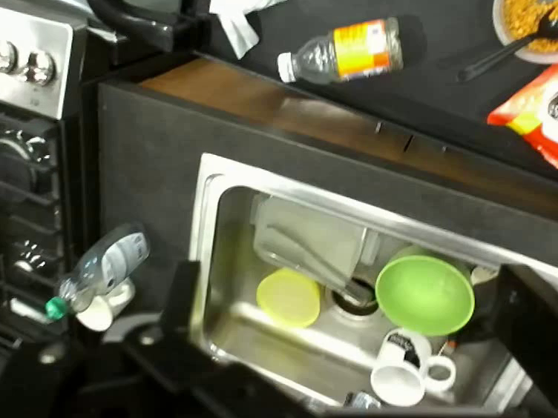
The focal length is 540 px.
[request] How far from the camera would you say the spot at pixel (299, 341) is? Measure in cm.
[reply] Approximately 104.9 centimeters.
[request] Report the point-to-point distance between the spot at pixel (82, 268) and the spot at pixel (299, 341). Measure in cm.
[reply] Approximately 43.9 centimeters.
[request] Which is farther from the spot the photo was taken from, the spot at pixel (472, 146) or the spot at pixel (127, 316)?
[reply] The spot at pixel (127, 316).
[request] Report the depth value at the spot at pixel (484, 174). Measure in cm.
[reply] Approximately 72.2 centimeters.
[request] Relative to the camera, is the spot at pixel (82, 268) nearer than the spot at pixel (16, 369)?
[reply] No.
